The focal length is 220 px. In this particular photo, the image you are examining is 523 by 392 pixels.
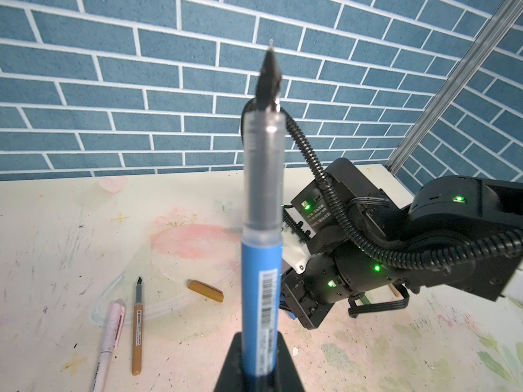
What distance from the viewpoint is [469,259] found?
128 millimetres

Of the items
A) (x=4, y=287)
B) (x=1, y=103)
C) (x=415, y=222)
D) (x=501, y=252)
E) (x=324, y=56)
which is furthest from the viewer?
(x=324, y=56)

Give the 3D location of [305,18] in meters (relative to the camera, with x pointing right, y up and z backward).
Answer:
(0.077, 0.289, -0.414)

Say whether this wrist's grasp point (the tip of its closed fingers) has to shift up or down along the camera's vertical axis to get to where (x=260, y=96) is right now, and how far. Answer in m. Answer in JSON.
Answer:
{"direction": "up", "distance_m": 0.080}

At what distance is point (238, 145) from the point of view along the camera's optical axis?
539 mm

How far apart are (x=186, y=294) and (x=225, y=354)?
100 millimetres

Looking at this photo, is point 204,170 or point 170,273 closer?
point 170,273

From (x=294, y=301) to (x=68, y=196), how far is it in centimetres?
44.9

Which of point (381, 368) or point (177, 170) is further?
point (177, 170)

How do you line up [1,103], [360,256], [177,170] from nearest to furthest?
[360,256] < [1,103] < [177,170]

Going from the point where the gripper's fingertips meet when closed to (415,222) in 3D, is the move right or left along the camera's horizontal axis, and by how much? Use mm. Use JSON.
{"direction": "right", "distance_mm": 116}

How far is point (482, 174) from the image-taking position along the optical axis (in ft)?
1.95

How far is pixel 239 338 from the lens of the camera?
0.270 feet

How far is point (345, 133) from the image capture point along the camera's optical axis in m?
0.63

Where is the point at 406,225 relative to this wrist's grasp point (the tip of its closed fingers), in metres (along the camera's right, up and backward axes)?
(0.115, 0.037, -0.081)

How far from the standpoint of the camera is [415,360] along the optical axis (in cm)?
34.5

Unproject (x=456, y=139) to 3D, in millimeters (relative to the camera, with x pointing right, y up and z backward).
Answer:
(545, 146, -645)

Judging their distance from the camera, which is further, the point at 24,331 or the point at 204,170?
the point at 204,170

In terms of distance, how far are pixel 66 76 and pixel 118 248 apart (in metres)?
0.26

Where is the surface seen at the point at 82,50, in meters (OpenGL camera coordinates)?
(-0.266, 0.201, -0.337)

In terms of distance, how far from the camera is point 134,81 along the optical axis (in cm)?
38.3

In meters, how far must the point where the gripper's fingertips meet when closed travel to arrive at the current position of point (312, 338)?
0.30

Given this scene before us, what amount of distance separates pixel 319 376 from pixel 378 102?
1.971ft

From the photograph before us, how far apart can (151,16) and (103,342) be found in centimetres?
43.0

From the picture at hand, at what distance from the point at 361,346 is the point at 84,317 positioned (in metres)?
0.41

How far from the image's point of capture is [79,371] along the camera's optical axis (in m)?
0.24

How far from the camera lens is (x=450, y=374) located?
1.123 feet
